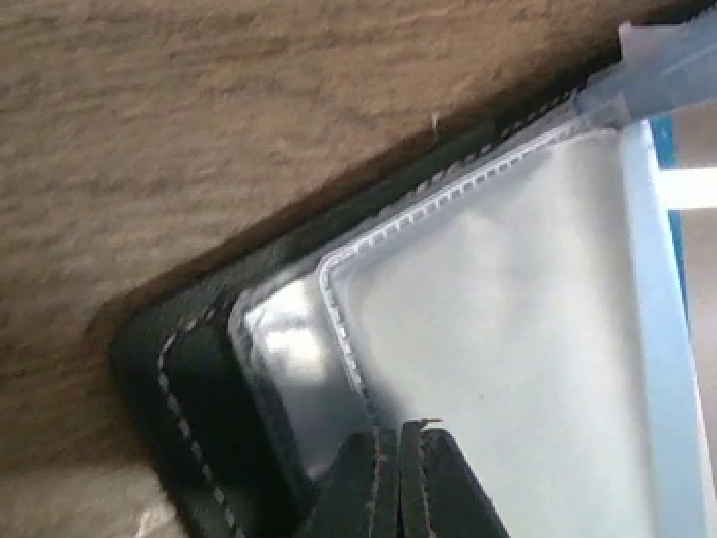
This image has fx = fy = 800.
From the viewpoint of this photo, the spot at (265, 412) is 3.5 inches away.
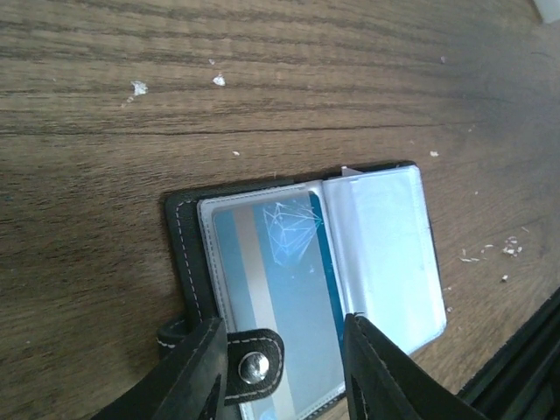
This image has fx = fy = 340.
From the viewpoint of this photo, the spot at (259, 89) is 5.9 inches away.
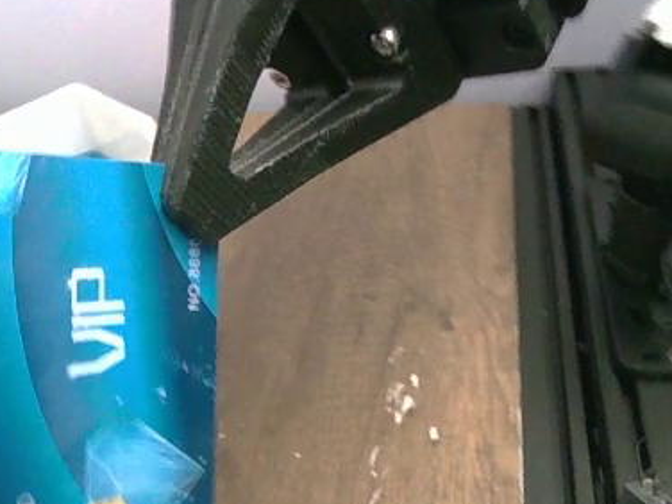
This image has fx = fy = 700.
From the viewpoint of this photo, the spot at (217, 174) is 5.6 inches away.
